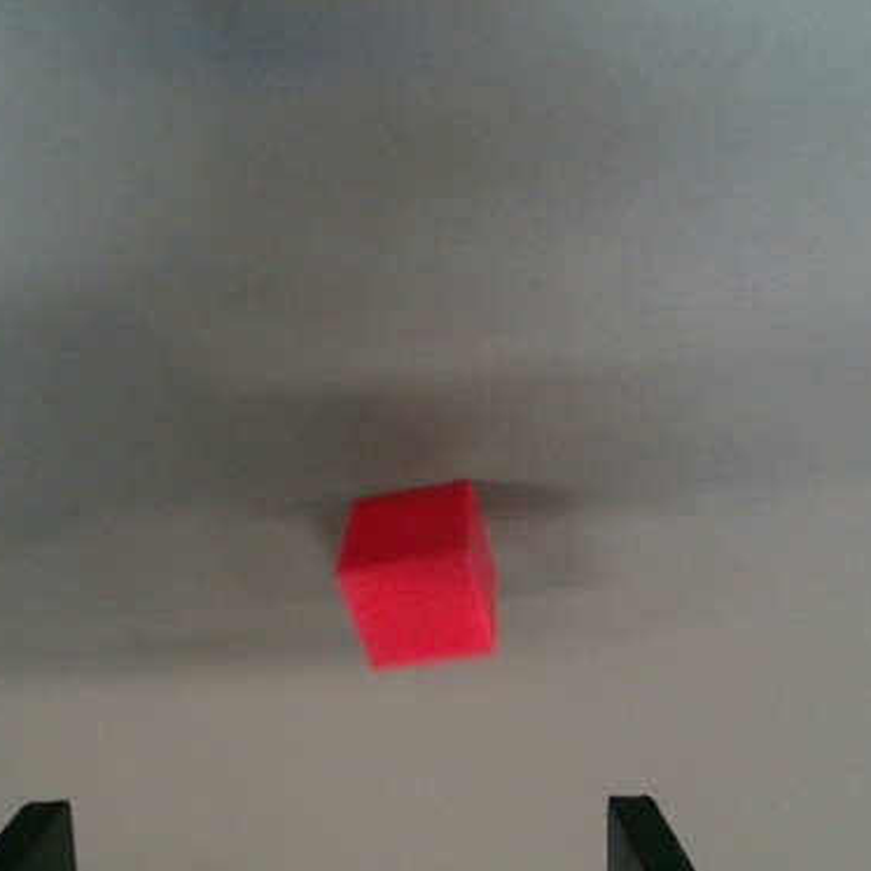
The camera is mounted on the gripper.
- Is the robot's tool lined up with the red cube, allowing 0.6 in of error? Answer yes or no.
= no
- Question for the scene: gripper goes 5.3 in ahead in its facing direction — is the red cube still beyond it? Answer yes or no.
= no
